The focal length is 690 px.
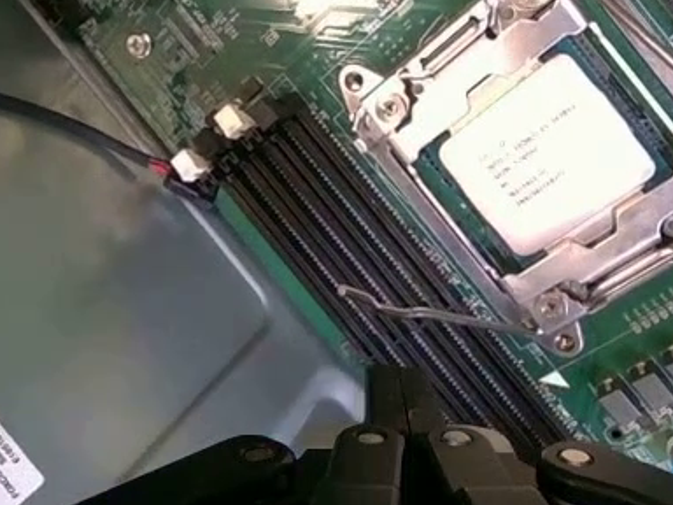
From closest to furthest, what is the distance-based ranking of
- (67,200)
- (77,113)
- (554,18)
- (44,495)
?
(44,495) < (554,18) < (67,200) < (77,113)

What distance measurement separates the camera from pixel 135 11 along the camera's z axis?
8.08 inches

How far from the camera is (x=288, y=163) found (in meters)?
0.201

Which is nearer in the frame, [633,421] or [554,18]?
[554,18]

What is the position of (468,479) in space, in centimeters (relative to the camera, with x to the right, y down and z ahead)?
(1.9, 3.2, 9.9)

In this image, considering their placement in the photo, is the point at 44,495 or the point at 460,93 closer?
the point at 44,495

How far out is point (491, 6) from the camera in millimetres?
166

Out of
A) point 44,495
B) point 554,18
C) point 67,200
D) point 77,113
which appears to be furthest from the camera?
point 77,113

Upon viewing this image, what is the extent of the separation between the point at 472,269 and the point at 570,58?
0.064m

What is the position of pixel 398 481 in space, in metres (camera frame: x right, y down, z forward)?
(0.009, 0.032, 0.099)

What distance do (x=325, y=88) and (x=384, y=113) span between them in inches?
0.81

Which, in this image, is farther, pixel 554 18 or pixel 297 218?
pixel 297 218

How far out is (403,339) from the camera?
0.213m

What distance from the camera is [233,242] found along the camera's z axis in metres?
0.218

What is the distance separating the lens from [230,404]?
0.604 feet

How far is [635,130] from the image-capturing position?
0.166 meters

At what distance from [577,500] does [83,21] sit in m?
0.193

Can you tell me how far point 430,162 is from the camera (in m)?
0.187

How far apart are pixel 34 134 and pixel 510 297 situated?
5.40 inches

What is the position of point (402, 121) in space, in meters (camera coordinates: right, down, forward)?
(0.018, -0.035, 0.183)

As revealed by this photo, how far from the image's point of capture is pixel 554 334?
19.6cm

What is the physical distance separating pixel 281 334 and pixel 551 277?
0.082m

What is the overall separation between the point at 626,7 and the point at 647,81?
1.8 centimetres
